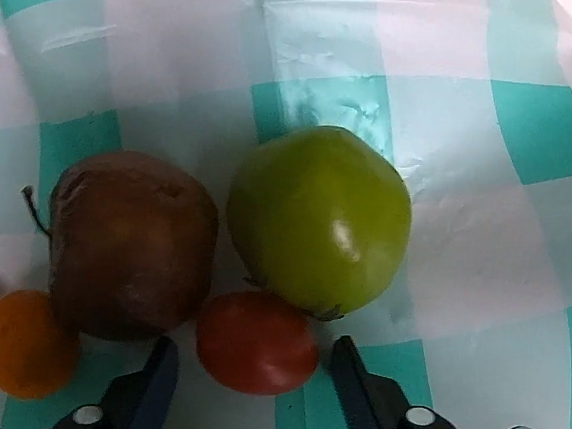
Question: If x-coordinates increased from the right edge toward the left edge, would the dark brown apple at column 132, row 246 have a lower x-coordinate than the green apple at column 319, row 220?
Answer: no

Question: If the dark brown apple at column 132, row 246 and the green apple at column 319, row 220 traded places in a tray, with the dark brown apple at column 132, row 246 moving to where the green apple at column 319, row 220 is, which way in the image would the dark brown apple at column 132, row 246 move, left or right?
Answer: right

